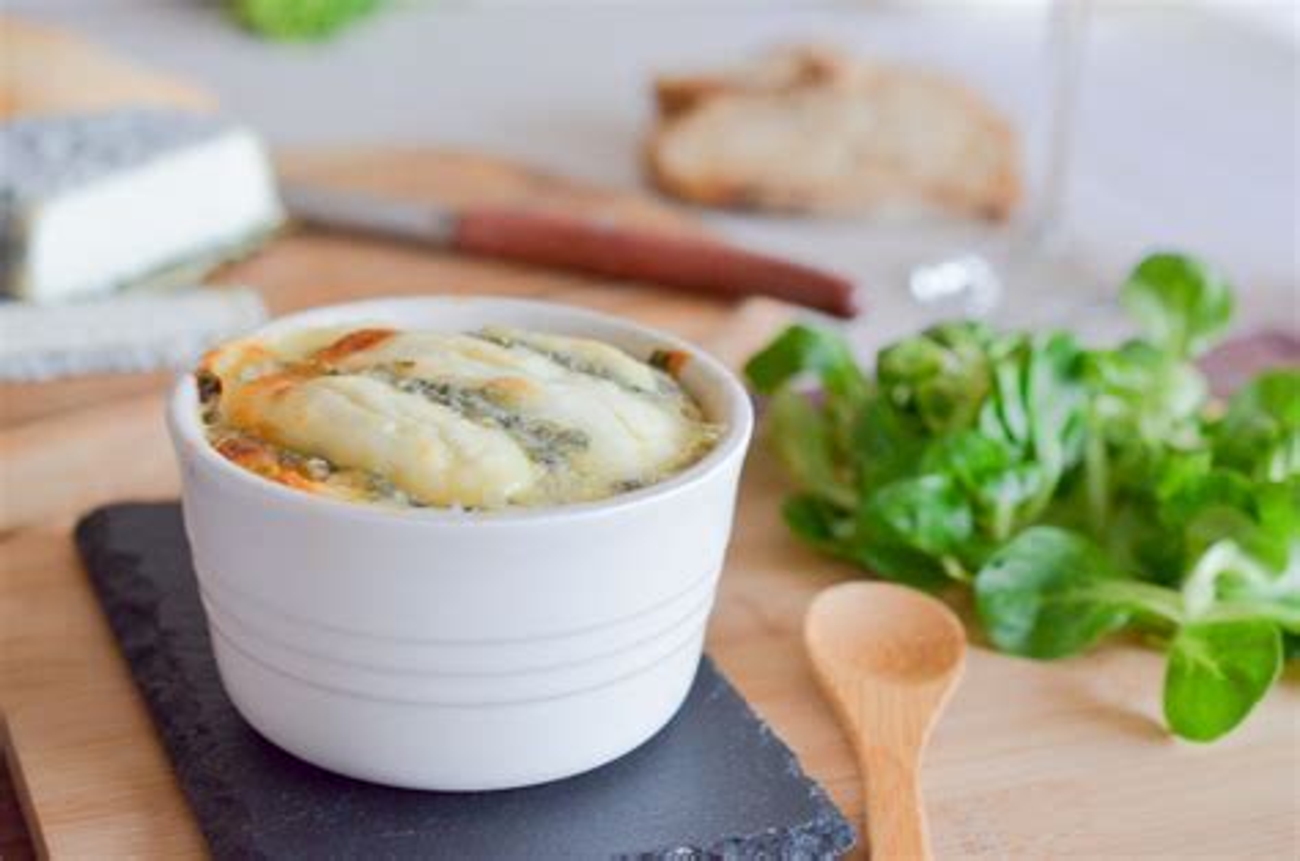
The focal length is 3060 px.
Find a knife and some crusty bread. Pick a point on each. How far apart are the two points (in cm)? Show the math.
Knife: pixel (577, 245), depth ≈ 76.4 cm
Crusty bread: pixel (835, 143), depth ≈ 100.6 cm
Offset in the image plane ≈ 9.2 cm
Depth offset = 100.6 - 76.4 = 24.2 cm
Total distance = sqrt(offset in the image plane^2 + depth offset^2) = sqrt(9.2^2 + 24.2^2) = 25.9 cm
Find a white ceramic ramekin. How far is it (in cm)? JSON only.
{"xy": [462, 596], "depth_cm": 47.4}
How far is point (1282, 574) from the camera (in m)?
0.57
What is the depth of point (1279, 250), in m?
0.99
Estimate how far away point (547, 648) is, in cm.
48.4
